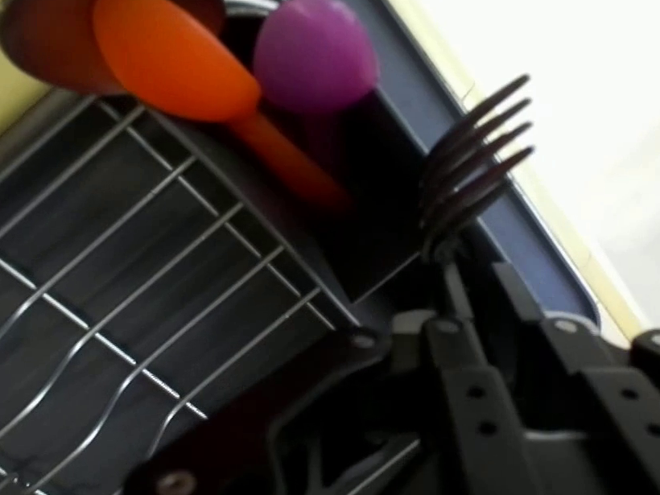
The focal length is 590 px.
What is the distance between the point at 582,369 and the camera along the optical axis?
0.339 ft

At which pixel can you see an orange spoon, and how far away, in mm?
(174,55), 139 mm

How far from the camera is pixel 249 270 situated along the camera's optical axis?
0.996ft

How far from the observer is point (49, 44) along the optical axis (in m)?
0.124

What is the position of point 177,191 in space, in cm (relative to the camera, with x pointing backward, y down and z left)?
(-28.4, -2.6, 7.2)

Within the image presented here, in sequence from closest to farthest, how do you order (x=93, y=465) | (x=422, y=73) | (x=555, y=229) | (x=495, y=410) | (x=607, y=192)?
(x=495, y=410) < (x=422, y=73) < (x=93, y=465) < (x=555, y=229) < (x=607, y=192)

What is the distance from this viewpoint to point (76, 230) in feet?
0.932

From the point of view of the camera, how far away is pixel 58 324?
0.980 feet

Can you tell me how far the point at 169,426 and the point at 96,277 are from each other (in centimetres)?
9.3

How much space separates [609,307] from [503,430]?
0.376 metres

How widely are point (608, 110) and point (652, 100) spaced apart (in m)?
0.046

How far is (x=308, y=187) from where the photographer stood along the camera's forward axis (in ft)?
0.739

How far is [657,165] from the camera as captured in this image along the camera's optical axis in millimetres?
568

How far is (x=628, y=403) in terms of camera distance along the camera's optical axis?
9.2 cm

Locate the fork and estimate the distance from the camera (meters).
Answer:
[442,211], 0.163 meters

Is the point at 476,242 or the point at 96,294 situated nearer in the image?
the point at 476,242

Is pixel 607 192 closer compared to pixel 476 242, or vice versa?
pixel 476 242

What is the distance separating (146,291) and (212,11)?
188 millimetres

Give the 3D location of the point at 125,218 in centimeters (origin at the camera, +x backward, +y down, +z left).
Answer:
(-28.4, -1.4, 9.6)
